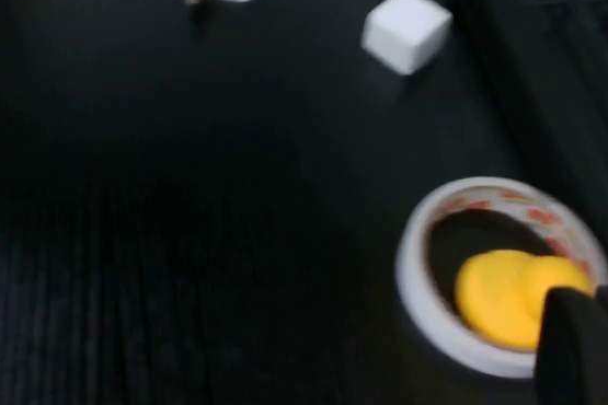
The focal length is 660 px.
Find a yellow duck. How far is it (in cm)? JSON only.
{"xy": [505, 296], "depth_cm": 29.0}
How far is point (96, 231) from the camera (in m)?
0.304
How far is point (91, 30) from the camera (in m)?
0.368
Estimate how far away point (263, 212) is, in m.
0.323
